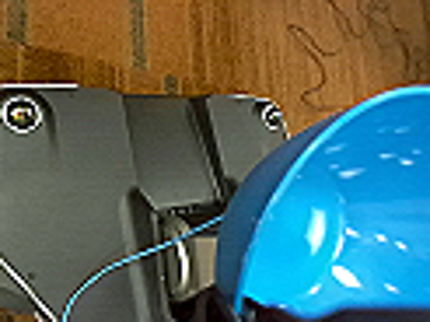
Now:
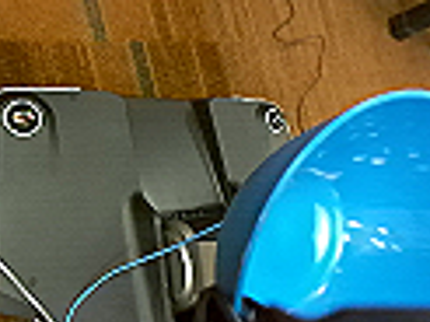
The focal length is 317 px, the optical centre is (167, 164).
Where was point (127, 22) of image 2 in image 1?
[167, 57]
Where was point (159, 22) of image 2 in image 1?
[196, 62]
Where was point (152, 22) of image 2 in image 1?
[189, 61]
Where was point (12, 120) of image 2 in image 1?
moved
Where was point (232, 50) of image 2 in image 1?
hidden
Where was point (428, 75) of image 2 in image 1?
out of view
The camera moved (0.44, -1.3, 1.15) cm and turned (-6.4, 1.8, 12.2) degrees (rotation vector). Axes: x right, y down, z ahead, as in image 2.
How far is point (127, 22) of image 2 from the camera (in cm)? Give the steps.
Same point in image 1: (167, 57)
Lens distortion: small
Corrected for the turn = (167, 57) rotated by (6.4, -1.8, -12.2) degrees = (129, 20)
Shift in x = 129 - 127 = 2 px, too small to triangulate
Estimated depth: about 94.0 cm
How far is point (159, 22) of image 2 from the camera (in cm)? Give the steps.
Same point in image 1: (196, 62)
Lens distortion: small
Corrected for the turn = (196, 62) rotated by (6.4, -1.8, -12.2) degrees = (160, 19)
Shift in y = 19 - 22 = -3 px, too small to triangulate
Estimated depth: about 100.1 cm
